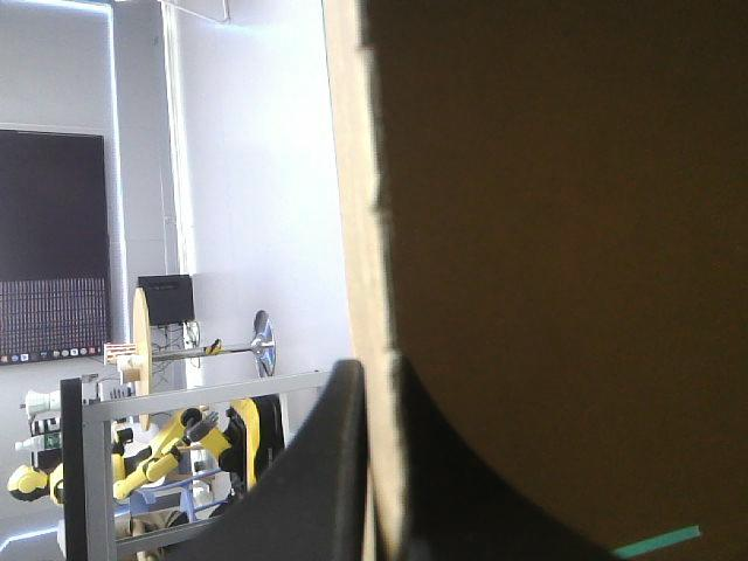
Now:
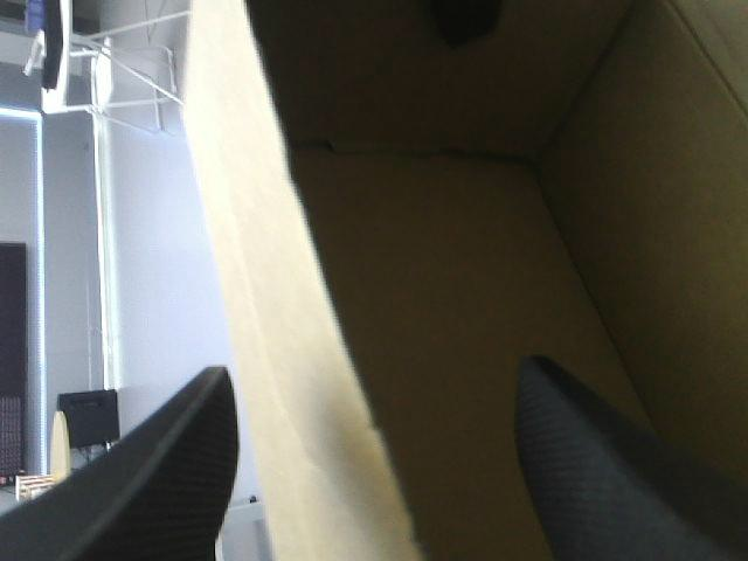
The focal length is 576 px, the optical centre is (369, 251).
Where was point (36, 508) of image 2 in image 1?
on the gripper
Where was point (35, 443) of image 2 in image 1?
[120, 322]
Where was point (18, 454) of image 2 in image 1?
[103, 328]
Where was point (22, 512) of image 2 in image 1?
on the gripper
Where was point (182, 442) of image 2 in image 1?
on the gripper
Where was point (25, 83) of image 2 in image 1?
out of view
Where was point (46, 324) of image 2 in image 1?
[124, 213]
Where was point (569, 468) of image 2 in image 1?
on the gripper
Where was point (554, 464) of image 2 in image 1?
on the gripper
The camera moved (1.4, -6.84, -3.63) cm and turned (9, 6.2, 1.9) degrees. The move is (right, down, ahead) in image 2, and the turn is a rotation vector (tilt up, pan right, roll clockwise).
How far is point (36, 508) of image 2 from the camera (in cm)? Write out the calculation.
Match in image 1: it moves with the camera, so can't triangulate
Depth by eye: about 7.0 cm
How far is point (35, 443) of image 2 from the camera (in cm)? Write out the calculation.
Match in image 1: (120, 322)
Lens distortion: small
With the camera's turn undone = (120, 322) rotated by (-9, -6.2, -1.9) degrees = (36, 434)
Shift in y = 434 - 443 = -9 px, too small to triangulate
Depth by eye: about 382.4 cm
